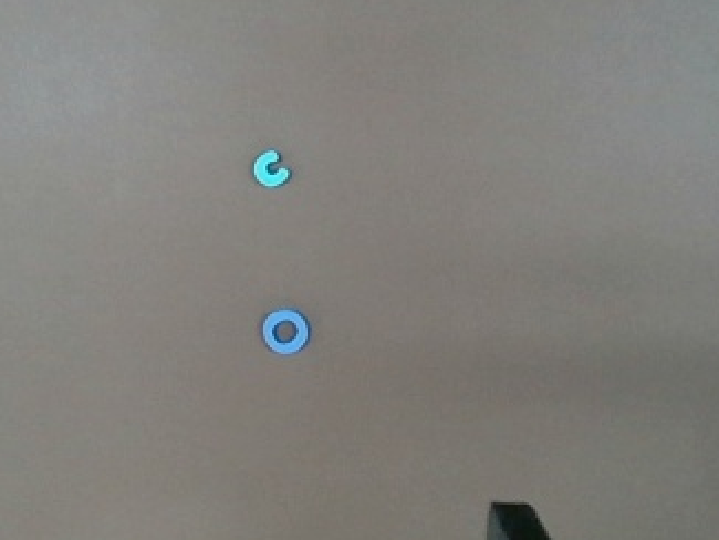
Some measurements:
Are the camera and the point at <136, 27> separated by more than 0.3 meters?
Yes.

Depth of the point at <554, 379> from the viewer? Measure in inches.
Approx. 25.8 inches.

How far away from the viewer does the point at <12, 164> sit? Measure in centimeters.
Approx. 60.8 centimeters.

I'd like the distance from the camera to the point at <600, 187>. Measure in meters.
Approx. 0.637 meters.

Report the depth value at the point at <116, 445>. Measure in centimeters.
Approx. 64.3 centimeters.

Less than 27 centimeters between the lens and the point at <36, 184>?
No.

